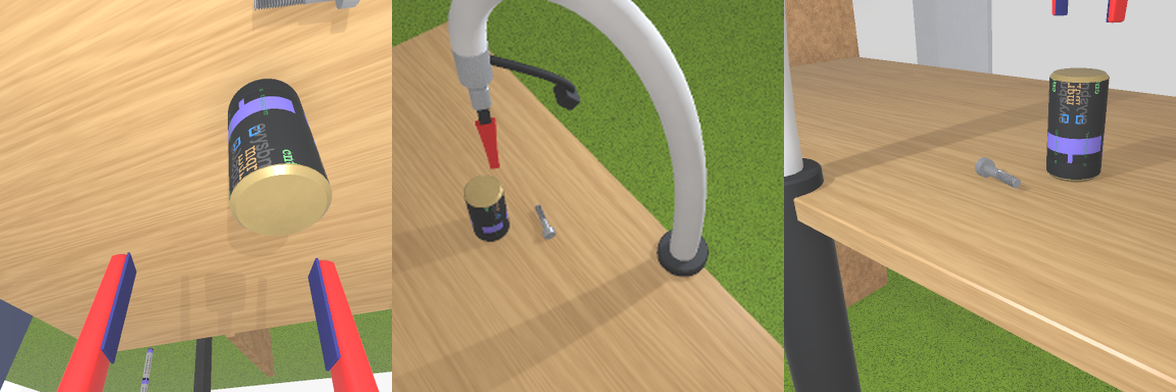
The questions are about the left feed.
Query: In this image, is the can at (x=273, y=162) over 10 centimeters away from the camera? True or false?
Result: True
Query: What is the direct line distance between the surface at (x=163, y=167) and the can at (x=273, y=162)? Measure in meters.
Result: About 0.179 meters
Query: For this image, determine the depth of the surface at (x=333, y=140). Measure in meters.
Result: About 0.299 meters
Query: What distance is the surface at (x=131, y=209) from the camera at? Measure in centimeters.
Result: About 39.0 centimeters
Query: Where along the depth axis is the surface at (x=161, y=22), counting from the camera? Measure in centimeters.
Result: About 23.7 centimeters
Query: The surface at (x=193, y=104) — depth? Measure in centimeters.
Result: About 28.3 centimeters
